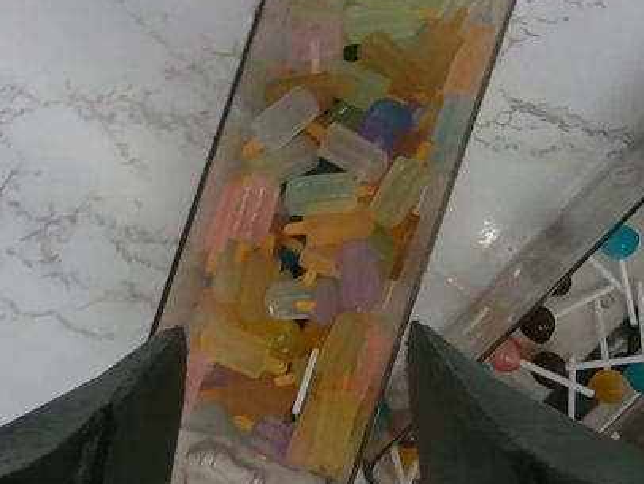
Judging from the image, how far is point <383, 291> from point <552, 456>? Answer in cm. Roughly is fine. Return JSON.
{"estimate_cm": 17}
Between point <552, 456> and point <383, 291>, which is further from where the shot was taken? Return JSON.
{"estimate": "point <383, 291>"}
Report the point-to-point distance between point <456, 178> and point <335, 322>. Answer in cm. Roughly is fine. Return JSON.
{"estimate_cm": 7}
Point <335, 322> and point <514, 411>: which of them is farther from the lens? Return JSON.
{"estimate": "point <335, 322>"}
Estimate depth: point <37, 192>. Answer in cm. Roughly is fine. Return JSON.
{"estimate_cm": 26}
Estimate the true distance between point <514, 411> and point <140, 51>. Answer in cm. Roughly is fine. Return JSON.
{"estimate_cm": 23}
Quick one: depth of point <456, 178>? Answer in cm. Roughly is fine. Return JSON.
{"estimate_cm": 25}
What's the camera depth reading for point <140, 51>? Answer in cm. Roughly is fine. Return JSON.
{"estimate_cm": 26}
